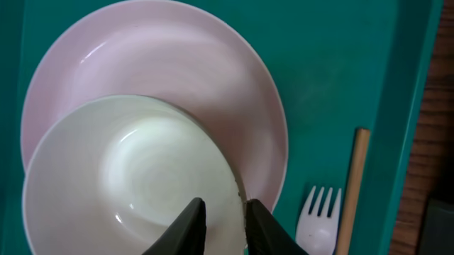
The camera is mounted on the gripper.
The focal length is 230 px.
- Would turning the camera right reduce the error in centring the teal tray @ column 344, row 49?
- yes
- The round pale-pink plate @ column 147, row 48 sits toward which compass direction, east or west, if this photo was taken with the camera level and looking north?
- west
